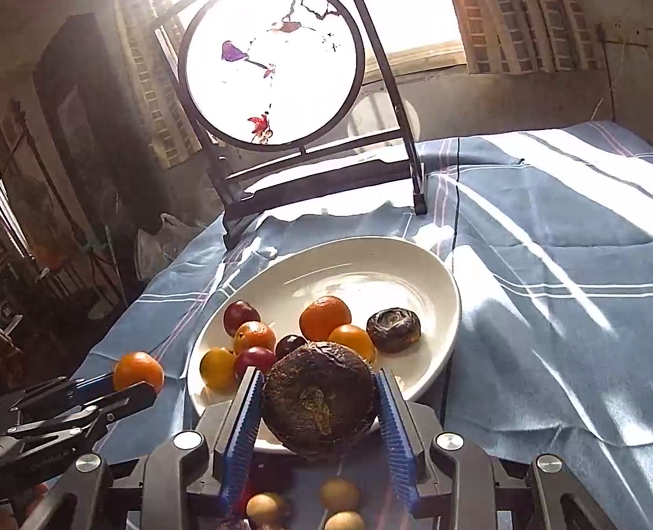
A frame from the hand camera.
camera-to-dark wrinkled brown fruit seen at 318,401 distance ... 11 cm
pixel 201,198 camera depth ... 135 cm
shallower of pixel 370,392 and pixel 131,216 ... Pixel 370,392
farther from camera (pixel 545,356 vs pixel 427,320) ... Pixel 427,320
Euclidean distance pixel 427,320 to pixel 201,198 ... 127 cm
